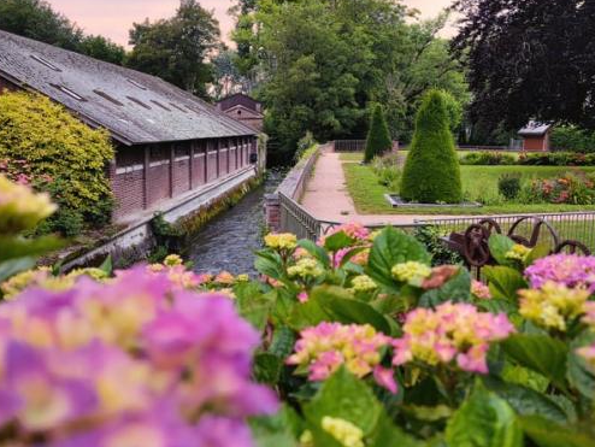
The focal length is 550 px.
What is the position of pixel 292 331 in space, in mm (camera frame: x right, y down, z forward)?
(-15, 295, 1518)

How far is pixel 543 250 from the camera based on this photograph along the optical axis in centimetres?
202

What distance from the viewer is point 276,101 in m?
43.7

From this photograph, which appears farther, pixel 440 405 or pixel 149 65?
pixel 149 65

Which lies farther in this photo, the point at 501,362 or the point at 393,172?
the point at 393,172

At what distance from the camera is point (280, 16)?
4320 cm

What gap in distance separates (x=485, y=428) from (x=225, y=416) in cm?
61

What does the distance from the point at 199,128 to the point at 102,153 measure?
1128 cm

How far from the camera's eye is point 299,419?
107 cm

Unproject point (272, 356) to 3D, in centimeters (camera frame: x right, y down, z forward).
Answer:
(-6, 32, 136)

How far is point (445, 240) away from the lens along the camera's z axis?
24.9 ft

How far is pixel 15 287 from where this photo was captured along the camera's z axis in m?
1.21

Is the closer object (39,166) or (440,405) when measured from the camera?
(440,405)

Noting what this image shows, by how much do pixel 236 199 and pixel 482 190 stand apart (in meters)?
13.0

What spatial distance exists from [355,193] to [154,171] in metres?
6.87

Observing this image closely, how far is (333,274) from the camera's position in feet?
6.63

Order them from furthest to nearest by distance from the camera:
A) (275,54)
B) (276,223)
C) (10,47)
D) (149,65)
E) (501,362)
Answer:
(149,65) → (275,54) → (10,47) → (276,223) → (501,362)

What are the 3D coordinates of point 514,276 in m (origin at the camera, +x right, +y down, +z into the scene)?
(0.68, 0.17, 1.74)

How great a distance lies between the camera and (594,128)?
24605mm

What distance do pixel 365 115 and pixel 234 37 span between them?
69.2 ft

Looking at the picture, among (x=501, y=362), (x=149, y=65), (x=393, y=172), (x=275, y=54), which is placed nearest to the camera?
(x=501, y=362)

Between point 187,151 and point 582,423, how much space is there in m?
22.2

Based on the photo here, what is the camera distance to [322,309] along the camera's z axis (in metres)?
1.43
